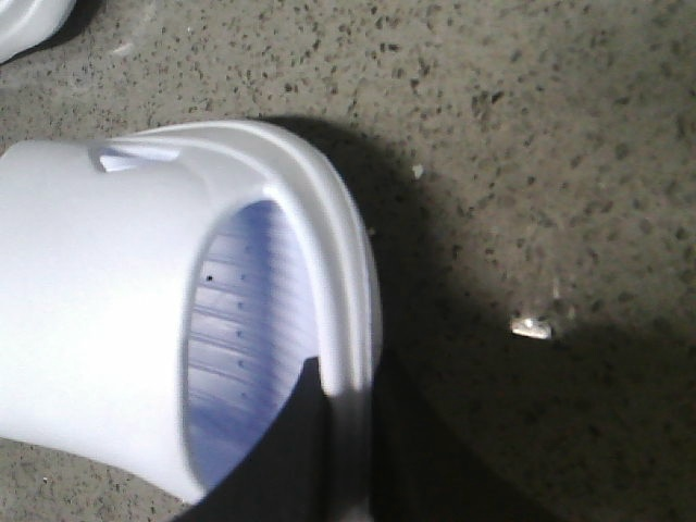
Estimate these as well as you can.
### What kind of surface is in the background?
A speckled grey-brown stone-like floor

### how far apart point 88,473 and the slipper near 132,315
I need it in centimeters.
Approximately 15.5 cm.

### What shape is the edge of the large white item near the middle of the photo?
It is rounded, bending in a smooth curve.

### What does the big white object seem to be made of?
Smooth plastic or rubber

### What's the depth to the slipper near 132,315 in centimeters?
I'd estimate 11.6 cm.

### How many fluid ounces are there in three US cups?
Three US cups hold 24 US fluid ounces.

